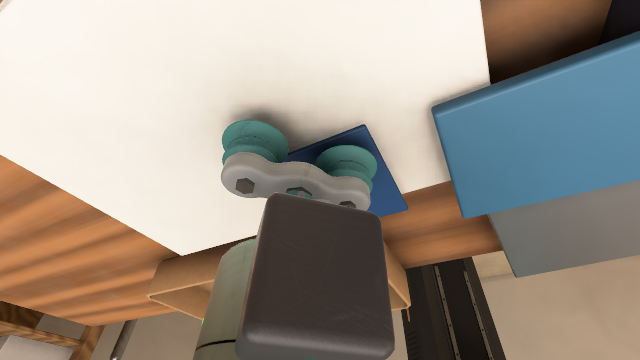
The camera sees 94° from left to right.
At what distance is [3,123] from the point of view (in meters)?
0.16

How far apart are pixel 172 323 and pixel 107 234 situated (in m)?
2.12

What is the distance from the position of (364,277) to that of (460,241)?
249 mm

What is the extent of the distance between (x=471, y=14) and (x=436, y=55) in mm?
18

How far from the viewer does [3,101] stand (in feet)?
0.49

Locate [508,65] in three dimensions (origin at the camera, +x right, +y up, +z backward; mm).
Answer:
(96, 58, -152)

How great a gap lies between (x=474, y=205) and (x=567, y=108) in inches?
2.79

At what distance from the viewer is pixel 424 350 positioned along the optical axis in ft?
2.19

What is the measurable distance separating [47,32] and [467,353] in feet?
2.75

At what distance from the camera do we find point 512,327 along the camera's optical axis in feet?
6.16

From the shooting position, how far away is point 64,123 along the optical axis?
0.517 ft

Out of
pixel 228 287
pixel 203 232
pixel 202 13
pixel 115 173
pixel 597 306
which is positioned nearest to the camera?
pixel 228 287

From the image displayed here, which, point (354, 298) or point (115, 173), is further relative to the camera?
point (115, 173)

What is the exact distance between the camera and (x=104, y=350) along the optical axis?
163.4cm

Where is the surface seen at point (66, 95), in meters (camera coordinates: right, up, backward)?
(-0.123, 0.041, -0.145)

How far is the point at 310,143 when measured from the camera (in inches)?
6.42

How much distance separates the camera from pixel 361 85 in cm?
13.6

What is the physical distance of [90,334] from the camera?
101.5 centimetres

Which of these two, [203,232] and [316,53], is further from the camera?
[203,232]

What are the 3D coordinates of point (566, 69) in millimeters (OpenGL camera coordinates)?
(98, 44, -118)

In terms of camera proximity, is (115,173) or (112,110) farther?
(115,173)

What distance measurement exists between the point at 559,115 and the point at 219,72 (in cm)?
15.3

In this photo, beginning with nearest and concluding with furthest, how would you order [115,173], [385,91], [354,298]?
[354,298]
[385,91]
[115,173]
